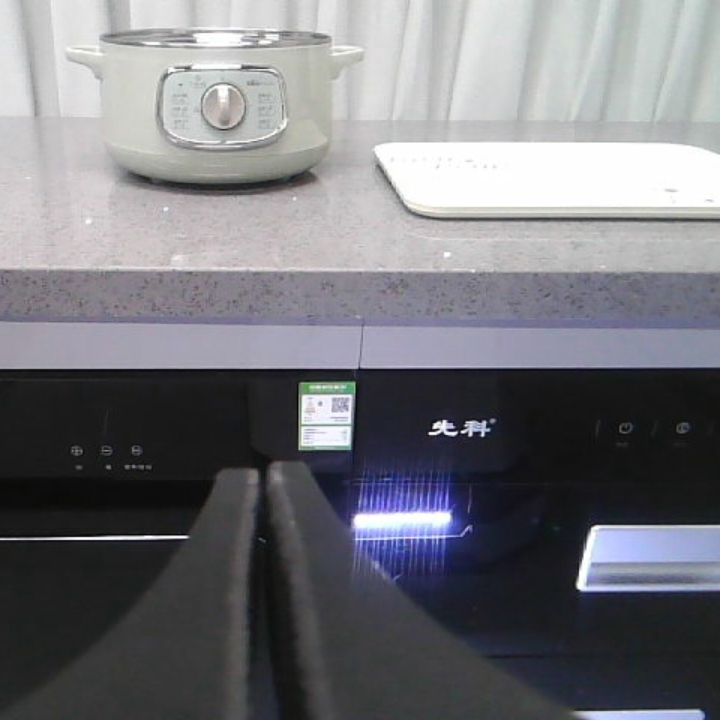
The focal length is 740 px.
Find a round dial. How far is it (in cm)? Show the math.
Pixel: (222, 101)
Opposite edges: (223, 83), (223, 129)
Size in the image = 129 - 83 = 46 px
Physical size ~ 4.0 cm
Depth = focal length * physical size / size in the image = 740 * 4.0 / 46 = 64.3 cm
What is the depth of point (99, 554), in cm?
63.3
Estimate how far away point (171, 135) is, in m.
0.686
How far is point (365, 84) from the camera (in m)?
1.108
